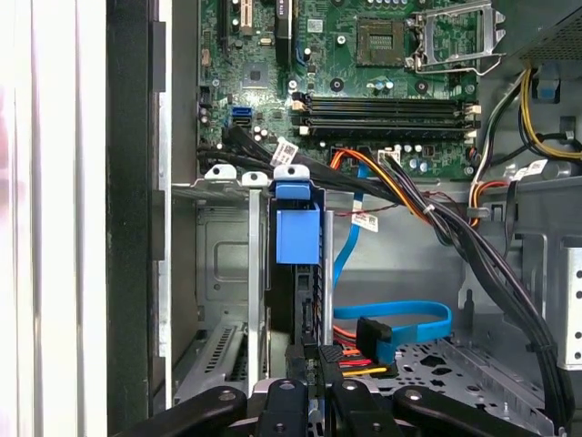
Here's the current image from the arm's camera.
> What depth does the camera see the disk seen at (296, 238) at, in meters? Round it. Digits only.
0.18
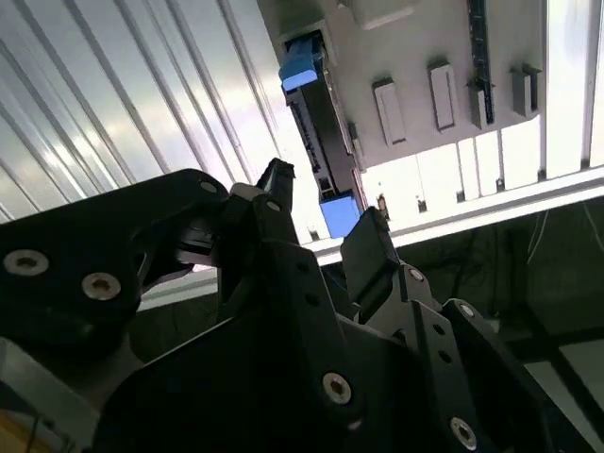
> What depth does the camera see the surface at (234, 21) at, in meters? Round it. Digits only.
0.31
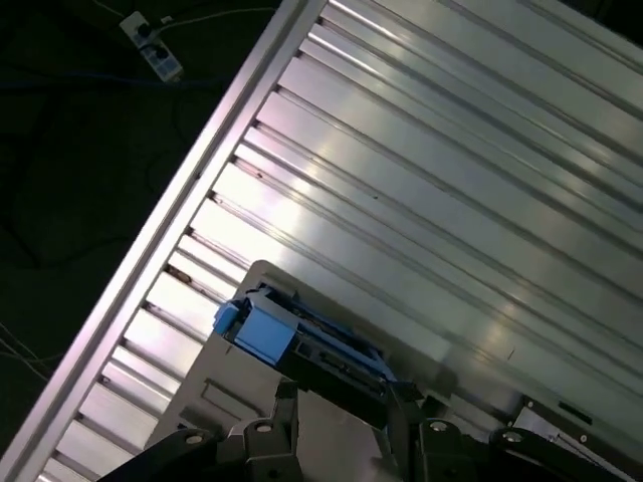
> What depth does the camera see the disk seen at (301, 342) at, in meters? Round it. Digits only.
0.22
